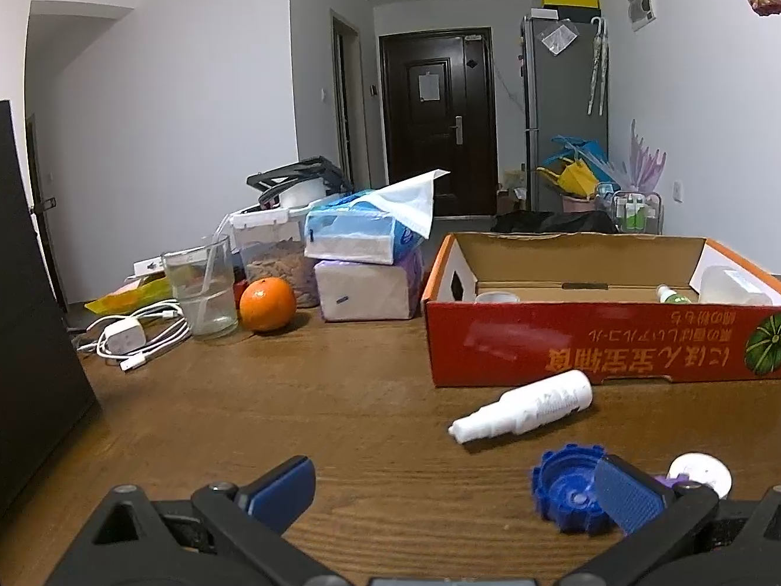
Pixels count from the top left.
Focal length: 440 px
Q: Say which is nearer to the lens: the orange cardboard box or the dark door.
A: The orange cardboard box.
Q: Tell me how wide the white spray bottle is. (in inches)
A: Around 1.2 inches, I'd say.
